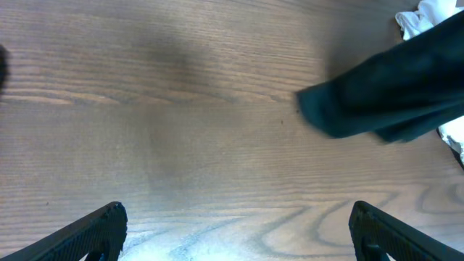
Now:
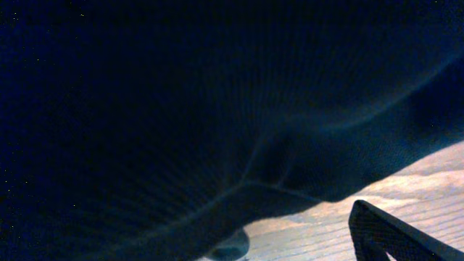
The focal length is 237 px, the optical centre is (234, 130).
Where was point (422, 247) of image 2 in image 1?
on the gripper
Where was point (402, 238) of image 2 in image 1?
on the gripper
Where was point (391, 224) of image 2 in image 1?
on the gripper
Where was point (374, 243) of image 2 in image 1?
on the gripper
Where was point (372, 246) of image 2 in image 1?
on the gripper
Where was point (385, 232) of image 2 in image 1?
on the gripper
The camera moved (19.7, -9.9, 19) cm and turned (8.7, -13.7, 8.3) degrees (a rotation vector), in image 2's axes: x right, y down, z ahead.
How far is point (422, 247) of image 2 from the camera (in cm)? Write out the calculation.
Match in image 1: it moves with the camera, so can't triangulate
Depth ≈ 5.9 cm
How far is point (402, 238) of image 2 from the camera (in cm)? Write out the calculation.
Match in image 1: it moves with the camera, so can't triangulate
Depth ≈ 6.6 cm
